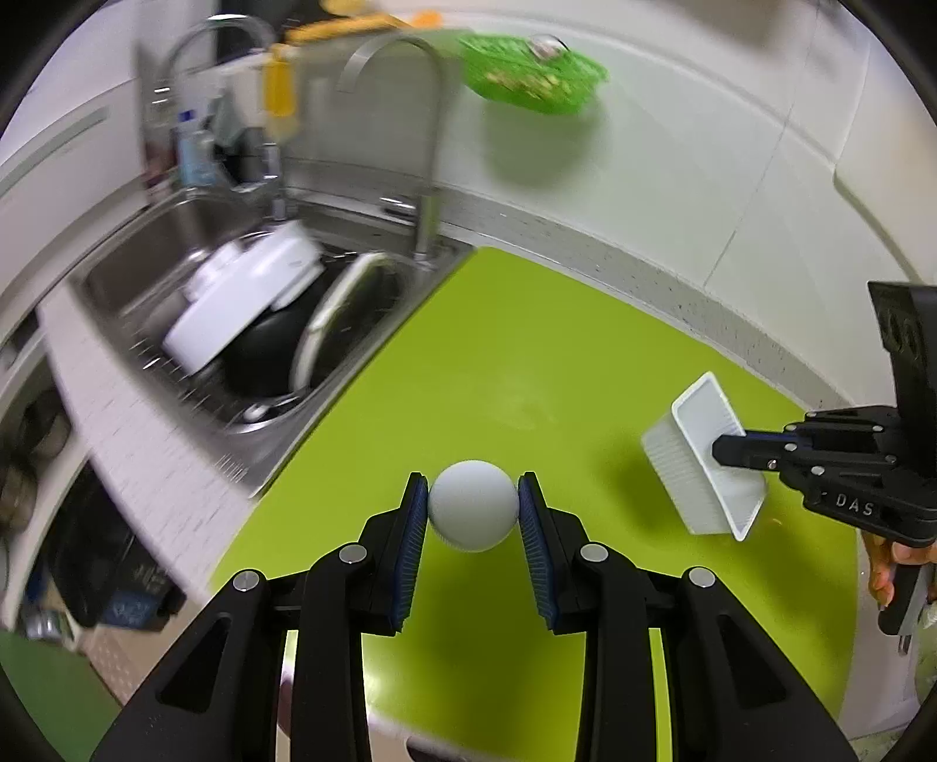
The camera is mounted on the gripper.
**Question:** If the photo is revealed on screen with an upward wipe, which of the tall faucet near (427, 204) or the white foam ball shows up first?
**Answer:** The white foam ball

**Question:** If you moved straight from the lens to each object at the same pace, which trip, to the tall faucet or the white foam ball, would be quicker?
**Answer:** The white foam ball

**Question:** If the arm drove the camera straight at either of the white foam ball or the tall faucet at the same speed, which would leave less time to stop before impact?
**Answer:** The white foam ball

